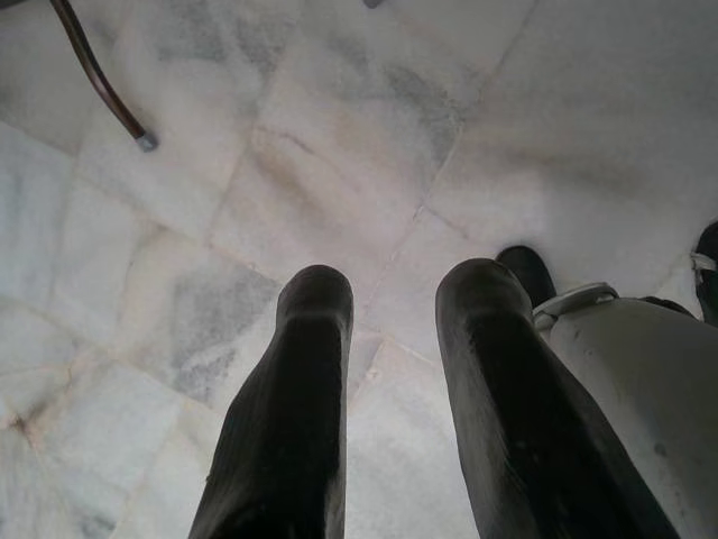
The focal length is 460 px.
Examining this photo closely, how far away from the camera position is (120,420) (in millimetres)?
775

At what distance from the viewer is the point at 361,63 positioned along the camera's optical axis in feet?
2.010

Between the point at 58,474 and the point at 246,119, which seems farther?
the point at 58,474

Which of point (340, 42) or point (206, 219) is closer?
point (340, 42)

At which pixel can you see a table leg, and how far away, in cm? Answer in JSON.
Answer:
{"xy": [101, 78], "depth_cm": 61.2}

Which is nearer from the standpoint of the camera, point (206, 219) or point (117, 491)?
point (206, 219)

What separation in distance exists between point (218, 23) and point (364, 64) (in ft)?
0.739

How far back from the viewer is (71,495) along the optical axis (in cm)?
82.5

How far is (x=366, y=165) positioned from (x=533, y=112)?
0.221m

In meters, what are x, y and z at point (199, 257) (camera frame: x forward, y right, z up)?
(0.698, -0.245, 0.019)

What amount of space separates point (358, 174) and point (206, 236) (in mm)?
248

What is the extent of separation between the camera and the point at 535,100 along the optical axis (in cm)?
57.0

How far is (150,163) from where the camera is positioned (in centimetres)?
70.0

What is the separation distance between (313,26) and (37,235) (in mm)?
570

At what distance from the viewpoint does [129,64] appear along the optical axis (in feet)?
2.274

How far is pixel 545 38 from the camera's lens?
0.563 metres

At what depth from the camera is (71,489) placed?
823 millimetres

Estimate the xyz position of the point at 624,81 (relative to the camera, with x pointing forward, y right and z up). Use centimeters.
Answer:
(54.8, 31.5, 22.6)
